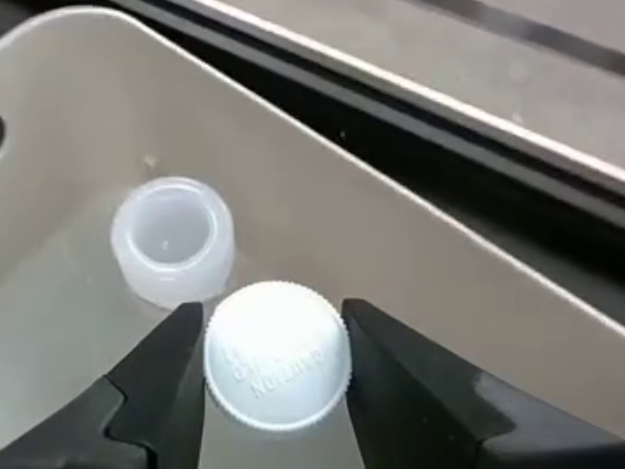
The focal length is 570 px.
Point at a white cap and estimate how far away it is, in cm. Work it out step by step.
Pixel: (277, 340)
Edge pixels: (277, 282), (277, 431)
Size in the image = 431 - 282 = 149 px
Actual size: about 2.5 cm
Distance = focal length * actual size / size in the image = 570 * 2.5 / 149 = 9.6 cm
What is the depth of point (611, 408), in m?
0.119
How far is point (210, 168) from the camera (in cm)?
18.5
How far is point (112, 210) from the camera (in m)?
0.221
